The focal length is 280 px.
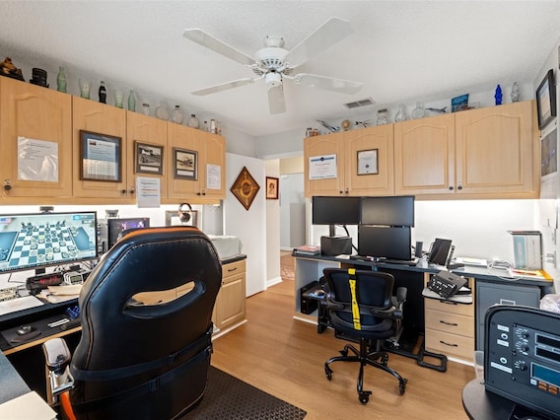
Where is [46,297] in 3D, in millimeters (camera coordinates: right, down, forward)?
(-1569, 586, 1841)

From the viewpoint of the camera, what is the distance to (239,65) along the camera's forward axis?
2.26 metres

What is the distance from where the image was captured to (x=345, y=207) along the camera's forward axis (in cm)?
311

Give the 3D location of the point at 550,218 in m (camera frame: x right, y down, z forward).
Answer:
(2.03, 0.06, 2.14)

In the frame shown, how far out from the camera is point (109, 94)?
8.64 ft

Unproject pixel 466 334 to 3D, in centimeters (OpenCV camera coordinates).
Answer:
(160, 107, 243)

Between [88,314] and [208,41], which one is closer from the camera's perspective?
[88,314]

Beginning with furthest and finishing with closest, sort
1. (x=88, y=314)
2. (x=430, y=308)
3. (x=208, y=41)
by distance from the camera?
(x=430, y=308) → (x=208, y=41) → (x=88, y=314)

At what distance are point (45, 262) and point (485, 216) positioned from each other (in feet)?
12.8

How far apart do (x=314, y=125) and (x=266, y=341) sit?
2792 millimetres

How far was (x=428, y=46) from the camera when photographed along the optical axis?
2.04 meters

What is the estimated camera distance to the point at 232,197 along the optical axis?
386 centimetres

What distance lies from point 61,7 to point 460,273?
3388 mm

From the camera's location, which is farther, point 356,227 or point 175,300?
point 356,227

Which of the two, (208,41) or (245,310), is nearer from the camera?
(208,41)

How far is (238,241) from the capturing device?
10.6 feet

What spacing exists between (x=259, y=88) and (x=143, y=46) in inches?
42.6

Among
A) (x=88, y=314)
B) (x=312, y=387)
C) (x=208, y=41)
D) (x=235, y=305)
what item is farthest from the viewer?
(x=235, y=305)

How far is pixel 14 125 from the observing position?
1.81m

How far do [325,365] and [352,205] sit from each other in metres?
1.60

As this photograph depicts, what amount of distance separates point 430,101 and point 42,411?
3.70 m

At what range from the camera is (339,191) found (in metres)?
3.32

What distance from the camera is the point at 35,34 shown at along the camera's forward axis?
5.95ft
